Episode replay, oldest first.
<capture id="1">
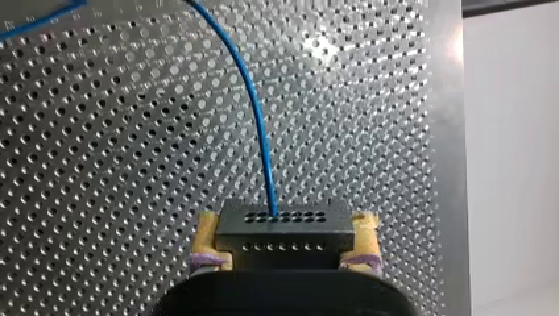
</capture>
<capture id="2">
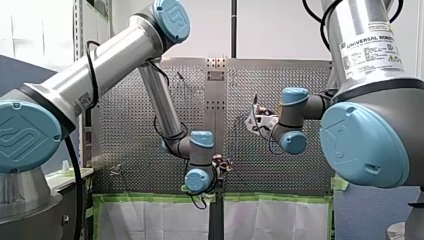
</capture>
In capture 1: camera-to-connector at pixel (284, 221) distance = 0.12 metres
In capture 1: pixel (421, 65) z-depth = 0.49 metres
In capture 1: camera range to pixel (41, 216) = 0.43 metres
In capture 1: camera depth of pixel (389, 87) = 0.49 metres
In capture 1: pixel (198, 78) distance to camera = 0.43 metres
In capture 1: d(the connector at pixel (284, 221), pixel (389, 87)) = 0.41 metres
